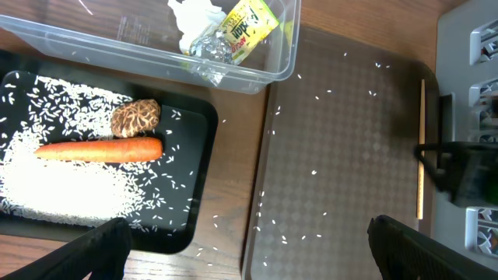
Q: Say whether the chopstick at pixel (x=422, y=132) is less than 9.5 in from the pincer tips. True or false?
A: false
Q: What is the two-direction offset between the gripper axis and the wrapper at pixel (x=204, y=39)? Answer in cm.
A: left by 5.8 cm, up by 4.7 cm
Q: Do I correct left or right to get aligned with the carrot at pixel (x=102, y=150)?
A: left
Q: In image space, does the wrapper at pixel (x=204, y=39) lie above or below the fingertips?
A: above
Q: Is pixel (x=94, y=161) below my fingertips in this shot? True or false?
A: false
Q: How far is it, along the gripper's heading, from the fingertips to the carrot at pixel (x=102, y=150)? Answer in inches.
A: 7.4 in
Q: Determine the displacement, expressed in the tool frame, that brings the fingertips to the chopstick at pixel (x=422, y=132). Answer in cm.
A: right by 28.8 cm, down by 10.2 cm, forward by 31.6 cm
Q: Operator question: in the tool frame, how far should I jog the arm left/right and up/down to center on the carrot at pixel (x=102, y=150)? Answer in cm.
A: left by 17.4 cm, down by 6.8 cm
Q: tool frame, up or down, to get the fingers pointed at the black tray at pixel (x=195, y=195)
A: down
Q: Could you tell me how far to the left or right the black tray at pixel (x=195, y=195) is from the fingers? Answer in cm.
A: left by 7.2 cm
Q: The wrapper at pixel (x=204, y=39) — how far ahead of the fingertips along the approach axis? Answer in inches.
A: 10.5 in
